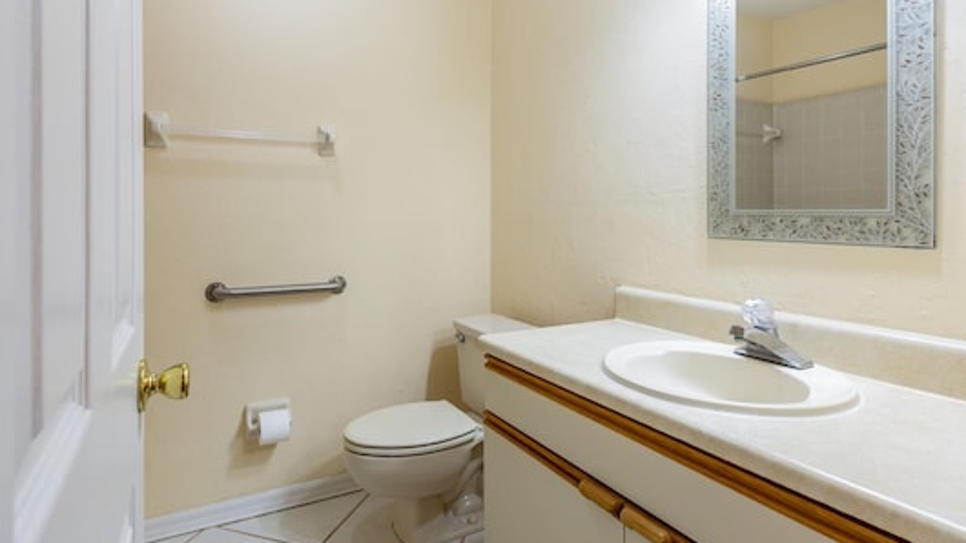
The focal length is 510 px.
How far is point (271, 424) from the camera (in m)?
1.794
